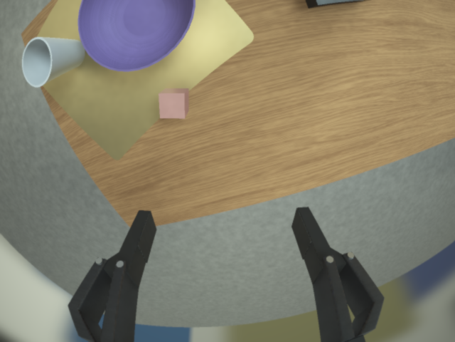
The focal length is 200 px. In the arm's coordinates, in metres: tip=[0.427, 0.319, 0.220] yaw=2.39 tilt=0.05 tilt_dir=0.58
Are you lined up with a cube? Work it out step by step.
Cube: at (173, 102)
Where the gripper would land: (223, 112)
Error right in the image: about -0.077 m
Error up in the image: about 0.033 m
Image right, in the arm's axes = (cos(yaw), sin(yaw)) = (cos(2.39), sin(2.39)) = (-0.731, 0.683)
Image up, in the arm's axes = (-sin(yaw), cos(yaw)) = (-0.683, -0.731)
Move = error right * image right + error up * image up = -0.077 * (-0.731, 0.683) + 0.033 * (-0.683, -0.731) = (0.034, -0.077) m
Target = tip + move = (0.427, 0.319) + (0.034, -0.077) = (0.461, 0.242) m
Distance to move = sqrt(0.034^2 + (-0.077)^2) = 0.084 m
Lined up (within 0.02 m)? 0.084 >= 0.02, so no
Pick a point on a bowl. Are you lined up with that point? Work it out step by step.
Bowl: at (133, 30)
Where the gripper would land: (223, 112)
Error right in the image: about -0.150 m
Error up in the image: about 0.161 m
Image right, in the arm's axes = (cos(yaw), sin(yaw)) = (cos(2.39), sin(2.39)) = (-0.731, 0.683)
Image up, in the arm's axes = (-sin(yaw), cos(yaw)) = (-0.683, -0.731)
Move = error right * image right + error up * image up = -0.150 * (-0.731, 0.683) + 0.161 * (-0.683, -0.731) = (0.000, -0.220) m
Target = tip + move = (0.427, 0.319) + (0.000, -0.220) = (0.427, 0.099) m
Distance to move = sqrt(0.000^2 + (-0.220)^2) = 0.220 m
Lined up (within 0.02 m)? 0.220 >= 0.02, so no
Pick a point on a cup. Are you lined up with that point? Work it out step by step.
Cup: at (60, 58)
Where the gripper would land: (223, 112)
Error right in the image: about -0.249 m
Error up in the image: about 0.141 m
Image right, in the arm's axes = (cos(yaw), sin(yaw)) = (cos(2.39), sin(2.39)) = (-0.731, 0.683)
Image up, in the arm's axes = (-sin(yaw), cos(yaw)) = (-0.683, -0.731)
Move = error right * image right + error up * image up = -0.249 * (-0.731, 0.683) + 0.141 * (-0.683, -0.731) = (0.086, -0.273) m
Target = tip + move = (0.427, 0.319) + (0.086, -0.273) = (0.513, 0.046) m
Distance to move = sqrt(0.086^2 + (-0.273)^2) = 0.286 m
Lined up (within 0.02 m)? 0.286 >= 0.02, so no
